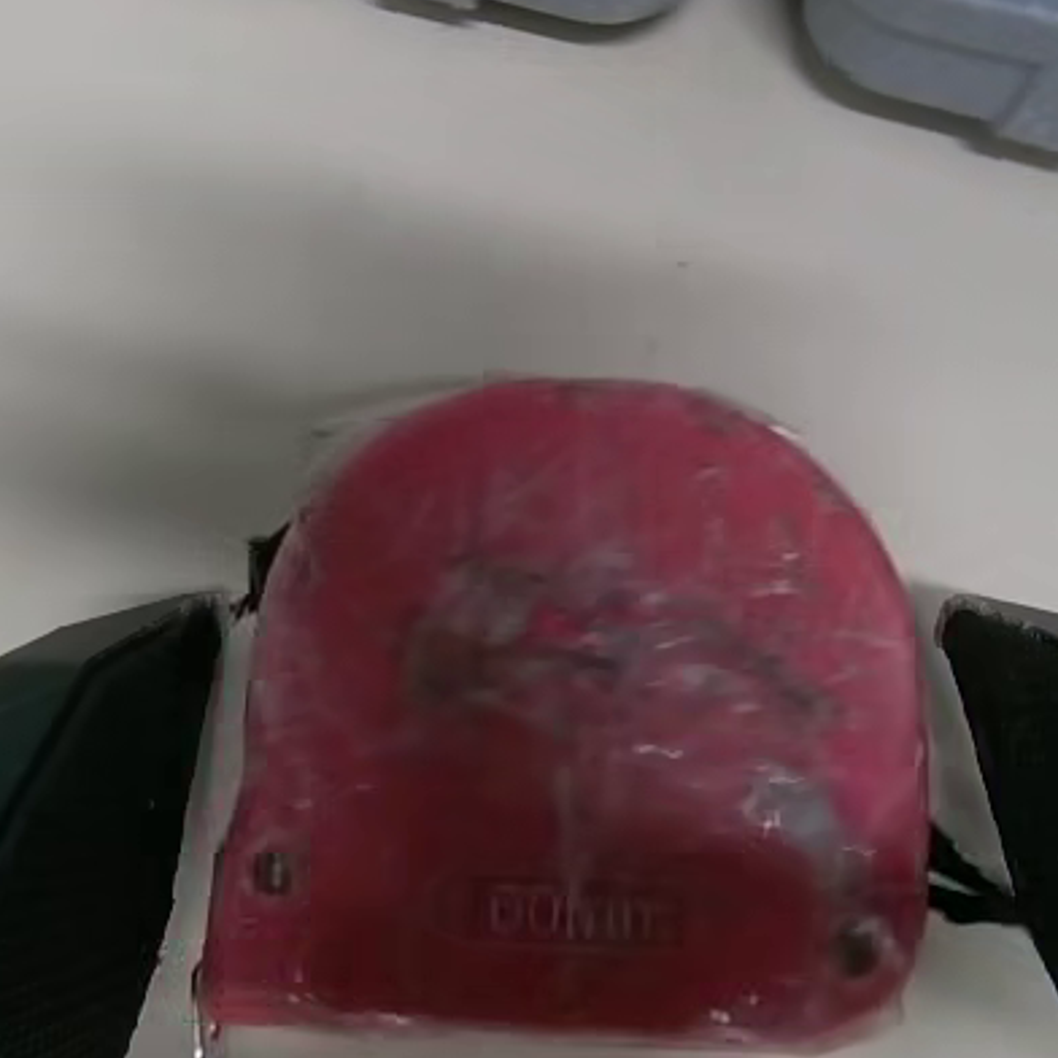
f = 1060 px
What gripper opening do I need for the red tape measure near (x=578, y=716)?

5.3 cm

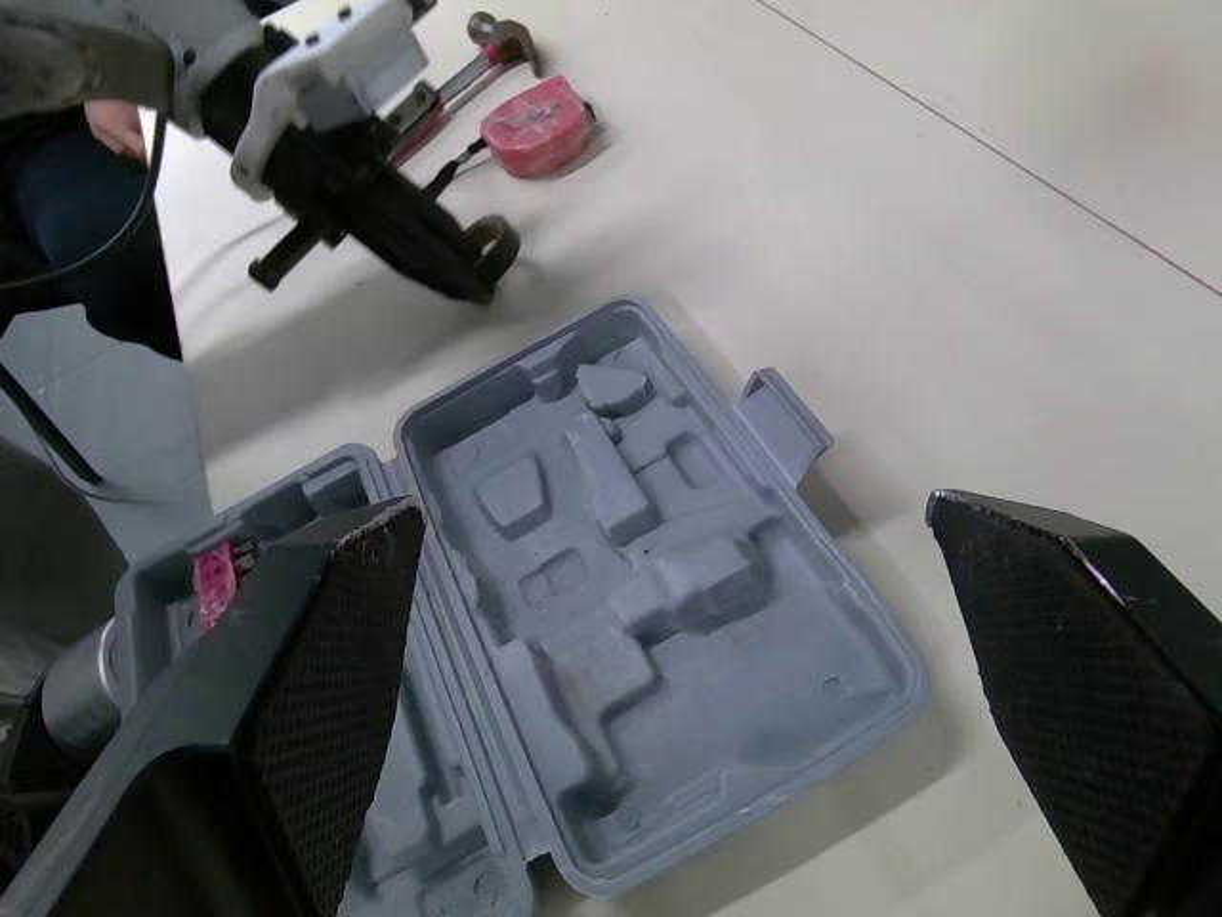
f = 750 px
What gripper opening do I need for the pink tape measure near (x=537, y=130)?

5.6 cm

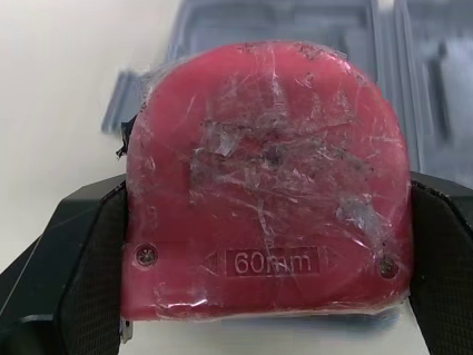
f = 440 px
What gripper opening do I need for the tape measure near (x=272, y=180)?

5.7 cm

